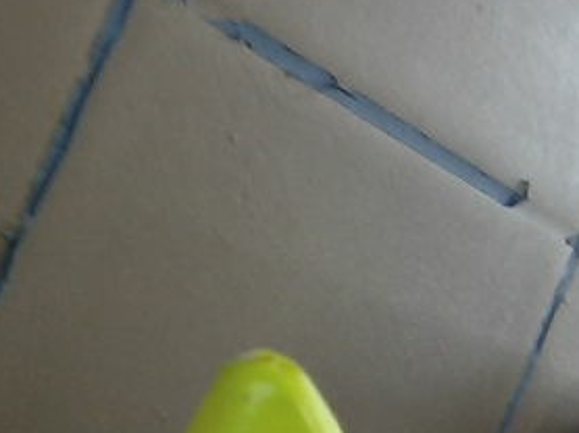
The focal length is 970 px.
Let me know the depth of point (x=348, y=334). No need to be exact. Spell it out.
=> fifty-one centimetres
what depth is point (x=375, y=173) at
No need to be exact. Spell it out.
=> forty-nine centimetres
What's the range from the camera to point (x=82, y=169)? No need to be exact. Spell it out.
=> thirty-seven centimetres
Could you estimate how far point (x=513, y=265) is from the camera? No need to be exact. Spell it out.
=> sixty centimetres
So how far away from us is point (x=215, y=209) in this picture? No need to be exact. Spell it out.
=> forty-two centimetres
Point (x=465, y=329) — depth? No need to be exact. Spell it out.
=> fifty-nine centimetres
